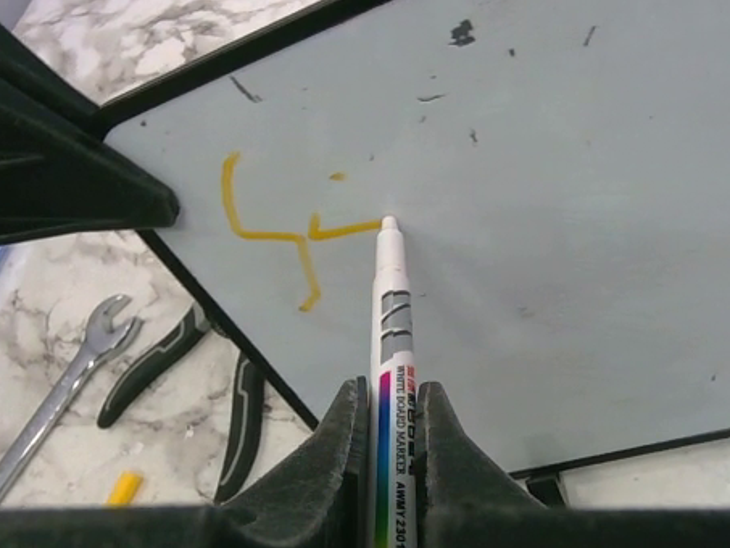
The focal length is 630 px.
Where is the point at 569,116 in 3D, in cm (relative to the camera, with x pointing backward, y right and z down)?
(-15.8, 5.2, -4.0)

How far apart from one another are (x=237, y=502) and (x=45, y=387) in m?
0.45

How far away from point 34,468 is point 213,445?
5.94 inches

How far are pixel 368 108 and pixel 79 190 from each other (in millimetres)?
86

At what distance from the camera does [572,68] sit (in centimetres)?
15.0

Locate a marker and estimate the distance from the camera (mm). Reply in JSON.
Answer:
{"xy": [394, 342], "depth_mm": 146}

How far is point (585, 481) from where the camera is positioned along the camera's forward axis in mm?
276

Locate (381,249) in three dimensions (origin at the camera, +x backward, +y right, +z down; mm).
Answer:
(-176, 5, -7)

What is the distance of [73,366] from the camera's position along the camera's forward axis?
1.512ft

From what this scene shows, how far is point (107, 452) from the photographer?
41.9cm

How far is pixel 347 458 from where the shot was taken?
9.8 cm

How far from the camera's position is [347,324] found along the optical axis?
0.706 feet

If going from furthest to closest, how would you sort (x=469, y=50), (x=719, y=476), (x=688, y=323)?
(x=719, y=476) > (x=688, y=323) > (x=469, y=50)

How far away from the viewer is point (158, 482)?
389mm

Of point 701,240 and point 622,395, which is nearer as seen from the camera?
point 701,240

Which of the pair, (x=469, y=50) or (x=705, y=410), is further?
(x=705, y=410)

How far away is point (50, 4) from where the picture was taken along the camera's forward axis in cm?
72.8

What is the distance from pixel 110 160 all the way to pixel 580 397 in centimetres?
17.7
